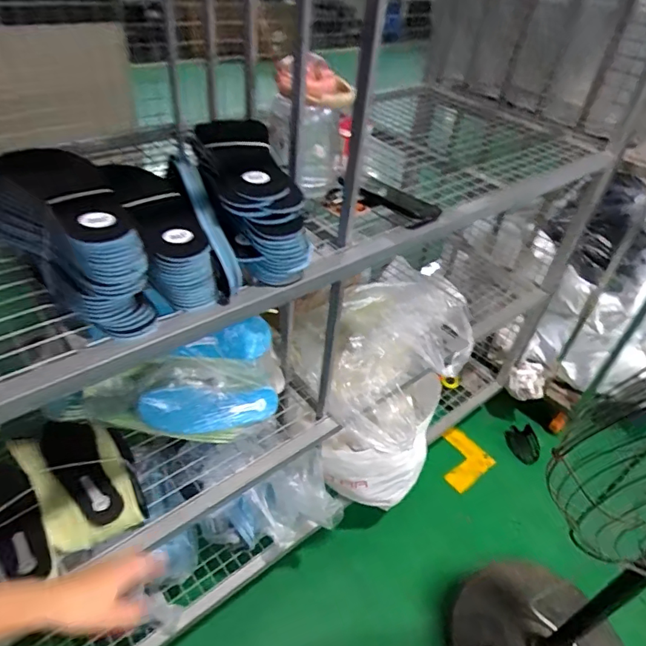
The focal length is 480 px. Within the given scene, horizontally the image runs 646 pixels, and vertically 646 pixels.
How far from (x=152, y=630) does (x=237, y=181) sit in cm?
83.4

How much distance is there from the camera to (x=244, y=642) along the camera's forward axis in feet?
3.544

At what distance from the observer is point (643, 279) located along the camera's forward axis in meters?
1.264

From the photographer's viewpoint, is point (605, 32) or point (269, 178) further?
point (605, 32)

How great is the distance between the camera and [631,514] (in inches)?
53.83

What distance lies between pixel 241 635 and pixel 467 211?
102.3 centimetres

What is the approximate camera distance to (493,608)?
1.120 metres

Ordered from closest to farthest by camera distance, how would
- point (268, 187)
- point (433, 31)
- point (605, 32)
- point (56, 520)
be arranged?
point (268, 187) → point (56, 520) → point (605, 32) → point (433, 31)

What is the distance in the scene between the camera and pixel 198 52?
2.844 feet

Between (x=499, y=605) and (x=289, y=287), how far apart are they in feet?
3.267

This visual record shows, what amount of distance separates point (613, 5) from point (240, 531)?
1.352 meters

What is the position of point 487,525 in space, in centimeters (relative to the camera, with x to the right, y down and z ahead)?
(47.7, 58.7, 140.3)

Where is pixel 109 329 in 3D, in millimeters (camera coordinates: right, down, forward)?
(-212, 6, 480)

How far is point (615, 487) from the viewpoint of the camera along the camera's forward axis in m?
1.407

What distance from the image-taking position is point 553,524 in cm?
144.1

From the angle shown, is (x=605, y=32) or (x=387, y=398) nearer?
(x=387, y=398)

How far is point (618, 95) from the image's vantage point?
3.303 feet

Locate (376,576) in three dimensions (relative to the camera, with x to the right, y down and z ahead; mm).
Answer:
(131, 622, 1191)

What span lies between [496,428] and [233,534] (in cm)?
95.9

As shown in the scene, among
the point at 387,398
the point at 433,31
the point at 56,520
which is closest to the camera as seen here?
the point at 56,520

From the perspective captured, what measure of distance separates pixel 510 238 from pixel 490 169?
1.654ft

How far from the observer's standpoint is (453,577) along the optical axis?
1.227 metres

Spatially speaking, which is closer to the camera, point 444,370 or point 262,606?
point 444,370
